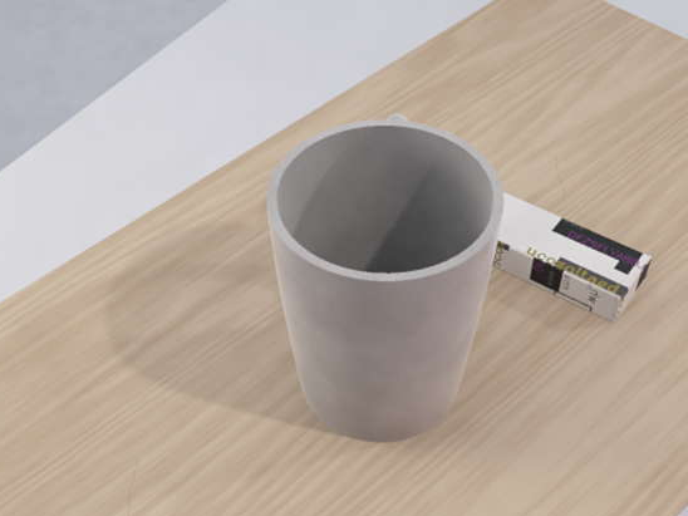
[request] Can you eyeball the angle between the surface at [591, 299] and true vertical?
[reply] 0°.
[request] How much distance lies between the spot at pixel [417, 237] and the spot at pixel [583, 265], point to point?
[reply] 86 millimetres.
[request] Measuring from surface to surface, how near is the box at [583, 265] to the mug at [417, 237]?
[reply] 27 millimetres.
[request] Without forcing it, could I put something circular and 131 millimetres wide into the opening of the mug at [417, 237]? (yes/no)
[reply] No.
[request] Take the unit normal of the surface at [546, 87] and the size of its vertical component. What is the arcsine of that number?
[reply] 90°.
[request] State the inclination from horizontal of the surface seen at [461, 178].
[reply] 88°.
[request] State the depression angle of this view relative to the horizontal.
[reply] 46°.
